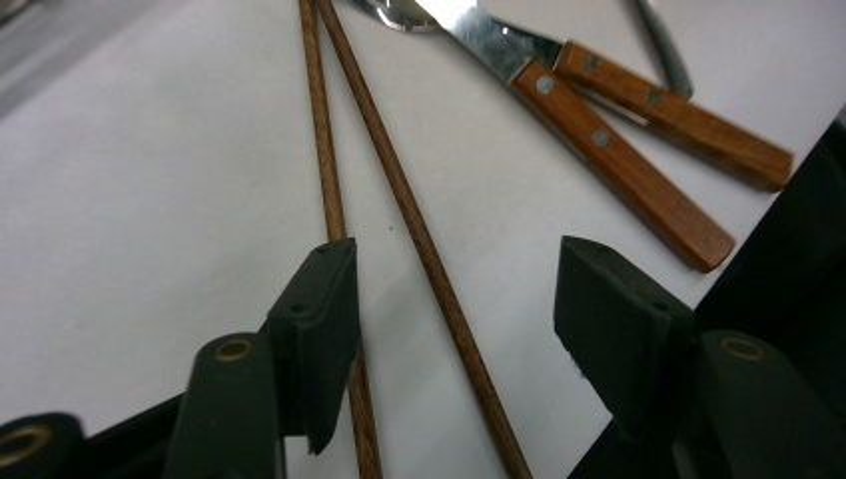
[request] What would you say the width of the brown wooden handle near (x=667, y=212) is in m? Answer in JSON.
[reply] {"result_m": 0.014}
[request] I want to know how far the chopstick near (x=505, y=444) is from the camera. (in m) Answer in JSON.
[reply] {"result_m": 0.141}
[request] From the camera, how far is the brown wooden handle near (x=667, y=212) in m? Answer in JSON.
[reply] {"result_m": 0.151}
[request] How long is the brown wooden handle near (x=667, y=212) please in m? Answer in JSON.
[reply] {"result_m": 0.096}
